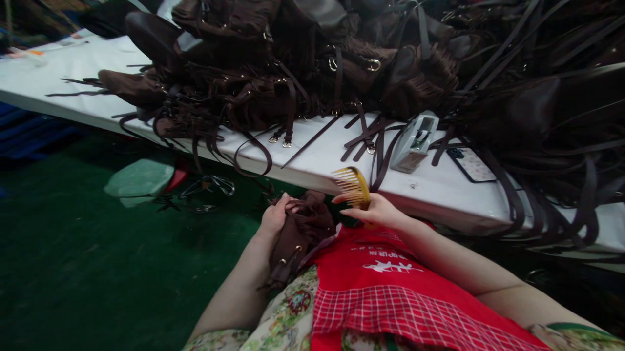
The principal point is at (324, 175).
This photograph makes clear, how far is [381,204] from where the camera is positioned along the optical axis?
283 millimetres

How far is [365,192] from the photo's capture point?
0.283 meters

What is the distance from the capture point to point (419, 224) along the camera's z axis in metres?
0.278

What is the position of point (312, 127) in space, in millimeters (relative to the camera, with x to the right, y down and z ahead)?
(-42, -230, 556)

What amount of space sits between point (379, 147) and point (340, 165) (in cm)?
16.3

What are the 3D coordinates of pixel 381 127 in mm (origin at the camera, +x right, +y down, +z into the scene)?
(206, -226, 546)

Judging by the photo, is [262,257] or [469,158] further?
[469,158]

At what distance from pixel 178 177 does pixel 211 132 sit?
49.9cm

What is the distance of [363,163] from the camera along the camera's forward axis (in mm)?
463

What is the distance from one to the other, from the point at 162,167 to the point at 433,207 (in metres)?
1.213

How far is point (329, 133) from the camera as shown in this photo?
53.6 centimetres

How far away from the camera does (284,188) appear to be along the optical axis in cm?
120.6

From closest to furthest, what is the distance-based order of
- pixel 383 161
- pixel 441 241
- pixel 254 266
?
pixel 441 241 → pixel 254 266 → pixel 383 161

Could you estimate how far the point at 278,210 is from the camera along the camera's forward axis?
1.046ft

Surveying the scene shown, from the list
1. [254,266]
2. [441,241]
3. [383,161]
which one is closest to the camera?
[441,241]

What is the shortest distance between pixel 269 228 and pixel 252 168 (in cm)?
40.7

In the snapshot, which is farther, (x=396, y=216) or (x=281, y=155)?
(x=281, y=155)

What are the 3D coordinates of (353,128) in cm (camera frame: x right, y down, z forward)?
(11.0, -22.3, 55.4)

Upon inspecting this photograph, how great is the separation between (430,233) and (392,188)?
178mm

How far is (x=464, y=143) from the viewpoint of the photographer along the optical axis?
53.0 cm

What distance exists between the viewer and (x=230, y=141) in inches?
20.34

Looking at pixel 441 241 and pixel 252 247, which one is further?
pixel 252 247

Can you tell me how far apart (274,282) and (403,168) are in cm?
44.6
